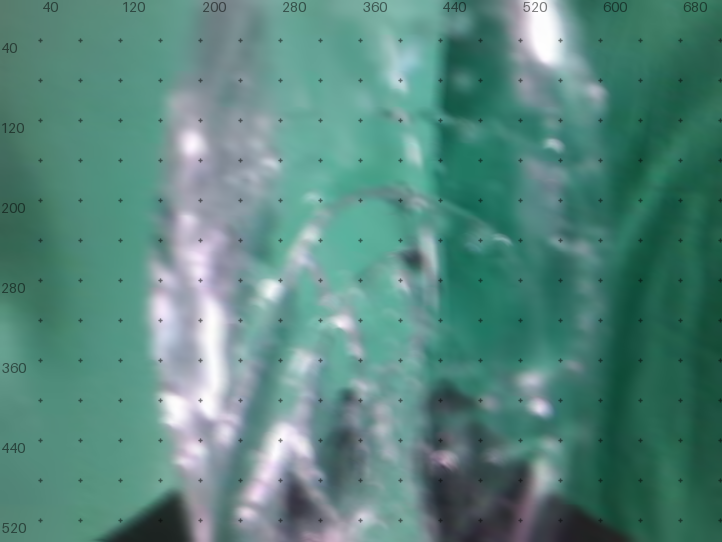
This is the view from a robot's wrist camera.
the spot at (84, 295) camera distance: 16 cm
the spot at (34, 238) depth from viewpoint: 15 cm
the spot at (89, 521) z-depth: 17 cm
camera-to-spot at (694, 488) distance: 35 cm
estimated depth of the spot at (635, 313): 37 cm
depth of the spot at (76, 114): 16 cm
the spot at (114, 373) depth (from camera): 17 cm
